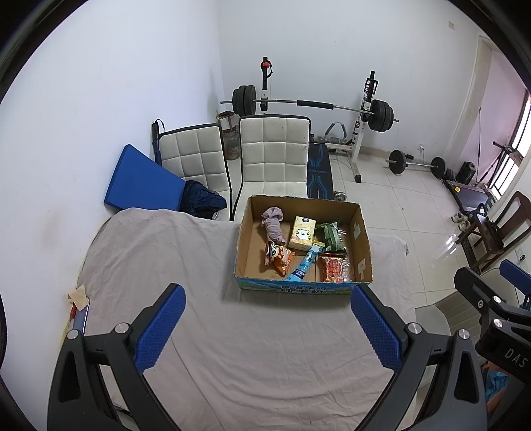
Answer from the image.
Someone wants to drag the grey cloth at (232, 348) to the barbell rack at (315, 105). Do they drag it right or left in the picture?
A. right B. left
A.
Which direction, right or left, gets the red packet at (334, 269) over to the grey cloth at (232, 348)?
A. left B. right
A.
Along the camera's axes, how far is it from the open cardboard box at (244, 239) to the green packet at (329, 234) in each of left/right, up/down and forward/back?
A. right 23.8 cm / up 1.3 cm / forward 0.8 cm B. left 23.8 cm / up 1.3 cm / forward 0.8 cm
A.
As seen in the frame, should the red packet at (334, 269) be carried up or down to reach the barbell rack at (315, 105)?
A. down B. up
B.
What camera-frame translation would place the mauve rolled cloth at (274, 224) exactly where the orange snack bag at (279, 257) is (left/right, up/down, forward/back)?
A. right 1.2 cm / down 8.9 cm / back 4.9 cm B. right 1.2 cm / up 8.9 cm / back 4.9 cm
A.
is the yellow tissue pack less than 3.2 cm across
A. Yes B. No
B.
